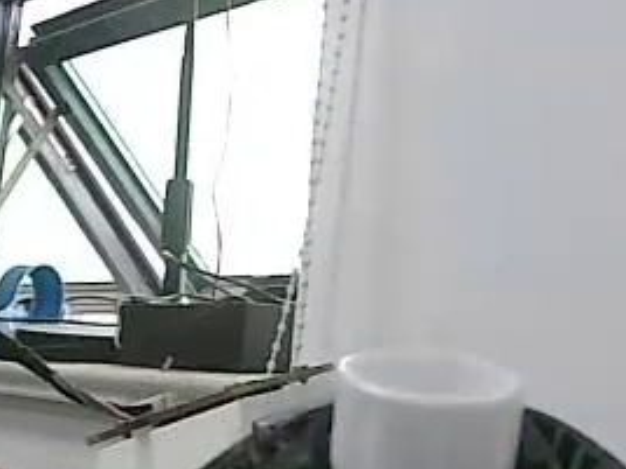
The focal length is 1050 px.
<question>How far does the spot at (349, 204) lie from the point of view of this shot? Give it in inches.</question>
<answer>28.4 in.</answer>
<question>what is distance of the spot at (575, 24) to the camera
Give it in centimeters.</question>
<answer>The spot at (575, 24) sits about 58.2 cm away.</answer>
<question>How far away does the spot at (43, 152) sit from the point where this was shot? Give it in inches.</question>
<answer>Somewhere near 58.6 in.</answer>
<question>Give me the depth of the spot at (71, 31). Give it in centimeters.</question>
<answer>Somewhere near 146.7 cm.</answer>
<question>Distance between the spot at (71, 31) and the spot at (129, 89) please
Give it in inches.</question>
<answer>I'd say 6.5 in.</answer>
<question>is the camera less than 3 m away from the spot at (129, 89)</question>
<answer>Yes</answer>
